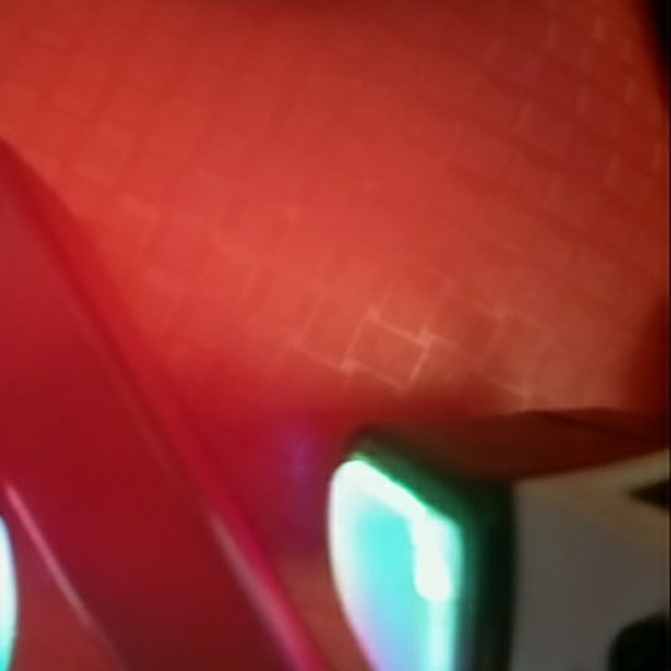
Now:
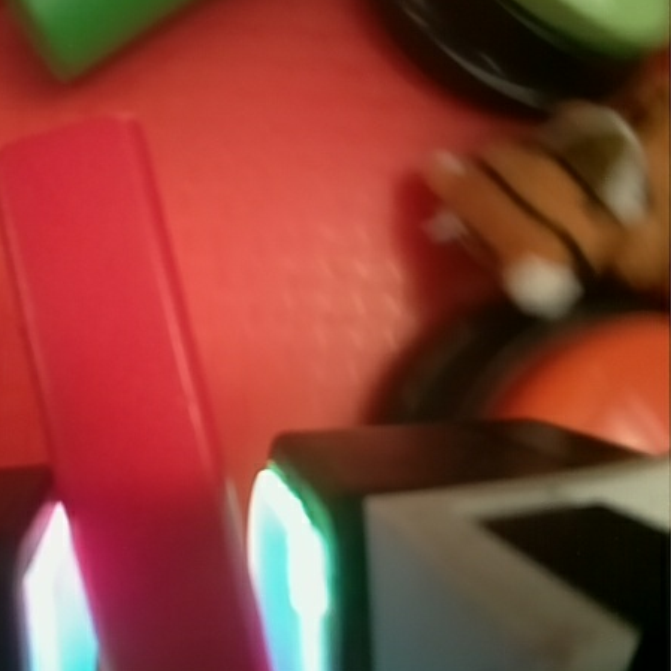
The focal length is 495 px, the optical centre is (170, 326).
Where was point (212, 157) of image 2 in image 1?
[424, 160]
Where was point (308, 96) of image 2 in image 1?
[586, 135]
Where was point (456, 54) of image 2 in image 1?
out of view
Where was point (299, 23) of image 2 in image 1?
[599, 36]
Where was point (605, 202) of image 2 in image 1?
out of view
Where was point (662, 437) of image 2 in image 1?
out of view
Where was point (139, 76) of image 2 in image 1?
[360, 4]
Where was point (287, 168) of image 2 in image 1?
[526, 222]
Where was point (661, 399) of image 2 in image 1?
out of view
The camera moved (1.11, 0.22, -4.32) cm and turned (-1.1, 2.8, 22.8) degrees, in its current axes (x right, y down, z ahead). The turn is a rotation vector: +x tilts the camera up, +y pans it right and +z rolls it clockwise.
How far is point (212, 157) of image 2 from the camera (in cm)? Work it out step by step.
Match in image 1: (424, 160)
Lens distortion: too large to triangulate
Depth by eye ≈ 11.3 cm
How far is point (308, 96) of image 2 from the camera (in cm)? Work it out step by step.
Match in image 1: (586, 135)
Lens distortion: too large to triangulate
Depth by eye ≈ 11.4 cm
